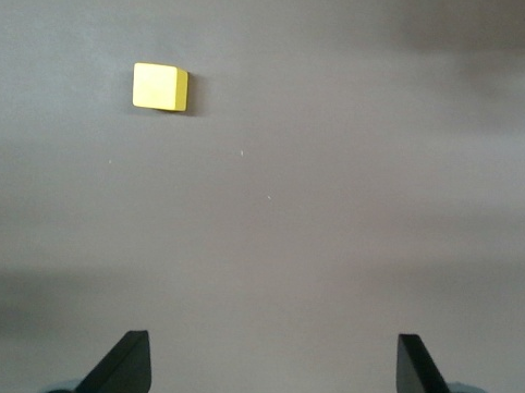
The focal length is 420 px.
Question: How far is the block at (x=159, y=88) laterally from where the fingertips are?
a. right by 15 cm
b. left by 15 cm
Answer: b. left by 15 cm

Question: how far ahead along the gripper direction is the block at (x=159, y=88)
a. 16 cm
b. 34 cm
c. 74 cm
d. 7 cm
Answer: b. 34 cm

